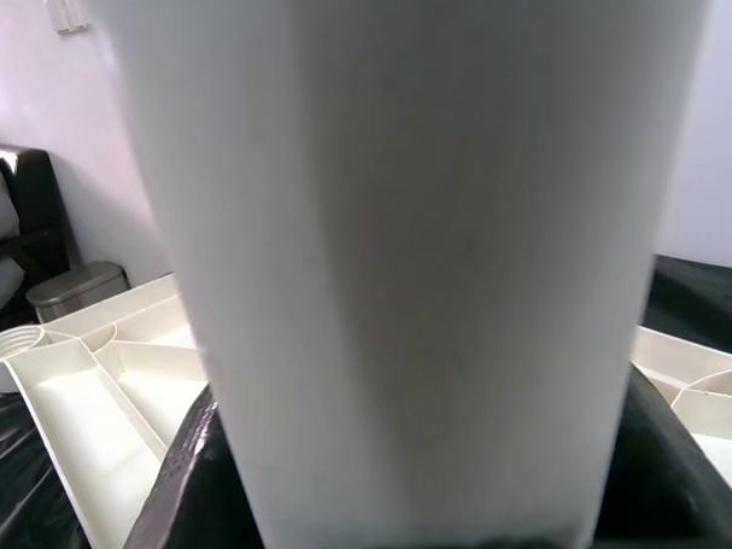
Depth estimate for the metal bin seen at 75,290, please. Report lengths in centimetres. 65.7 cm, roughly.
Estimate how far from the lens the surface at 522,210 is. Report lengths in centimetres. Somewhere near 4.5 cm.
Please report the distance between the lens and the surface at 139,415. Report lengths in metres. Maybe 0.316 m.
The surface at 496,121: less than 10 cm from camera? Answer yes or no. Yes
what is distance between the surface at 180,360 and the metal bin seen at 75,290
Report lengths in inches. approx 15.4 in
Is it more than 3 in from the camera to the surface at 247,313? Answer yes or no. No
